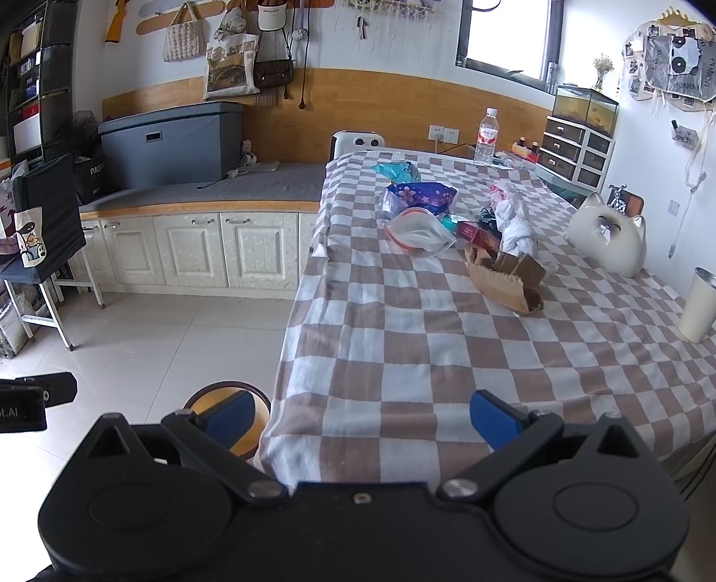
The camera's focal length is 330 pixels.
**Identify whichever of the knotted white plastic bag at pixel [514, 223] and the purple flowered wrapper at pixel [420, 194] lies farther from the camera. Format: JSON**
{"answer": "purple flowered wrapper"}

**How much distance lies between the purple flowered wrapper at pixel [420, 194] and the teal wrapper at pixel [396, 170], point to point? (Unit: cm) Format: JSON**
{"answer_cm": 13.1}

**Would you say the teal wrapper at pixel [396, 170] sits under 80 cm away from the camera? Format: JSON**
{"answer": true}

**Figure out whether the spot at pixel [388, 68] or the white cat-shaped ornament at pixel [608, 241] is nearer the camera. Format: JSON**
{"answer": "white cat-shaped ornament at pixel [608, 241]"}

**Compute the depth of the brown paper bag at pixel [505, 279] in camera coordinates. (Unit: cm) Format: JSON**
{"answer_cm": 30.2}

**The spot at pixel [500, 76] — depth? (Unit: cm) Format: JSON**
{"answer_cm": 141.3}

